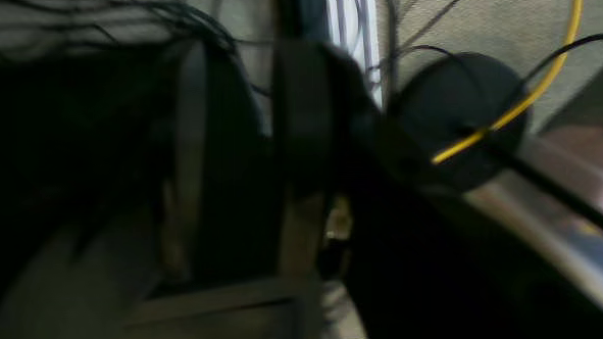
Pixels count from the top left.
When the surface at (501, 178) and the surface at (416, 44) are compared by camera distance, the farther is the surface at (501, 178).
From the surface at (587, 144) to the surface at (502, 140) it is 11.1 centimeters.
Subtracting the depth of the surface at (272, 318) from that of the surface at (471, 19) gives 45.2 centimeters.
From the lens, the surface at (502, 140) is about 81.8 centimeters away.
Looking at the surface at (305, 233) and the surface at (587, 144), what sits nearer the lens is the surface at (305, 233).
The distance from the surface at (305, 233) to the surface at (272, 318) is 20.0 centimeters.
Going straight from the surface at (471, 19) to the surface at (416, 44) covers 7.9 centimeters.
